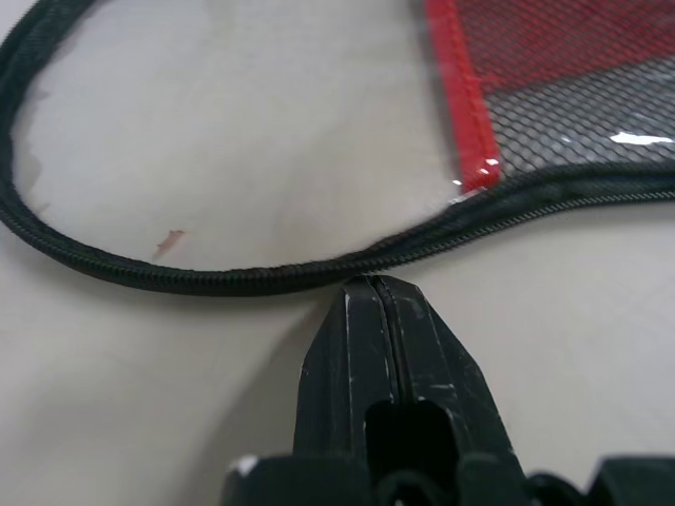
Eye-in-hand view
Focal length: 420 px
[request] Pick the farther one: point 611,361 or point 596,28.
[reply] point 596,28
[request] Distance of point 178,427 from the lens, in millimetres? Digits only.
[reply] 89
[request] Tell me how far into the scene point 182,253 sits, measured from the camera. (Unit: millimetres) Digits only.
[reply] 102
[request] How far off is point 330,336 from whoever took this picture, in millimetres? Digits only.
[reply] 72
[request] Which is closer: point 424,355, point 146,330?
[reply] point 424,355
[request] Kindly provide the distance between point 182,253 and point 178,427. (Unit: millimetres) Digits only.
[reply] 40
[request] Kindly provide the distance between point 596,28 and point 611,361. (Unit: millimetres) Digits only.
[reply] 103
[request] Give the 3D distance separating point 424,355 and point 330,336. (Unit: millimetres) Digits only.
[reply] 16
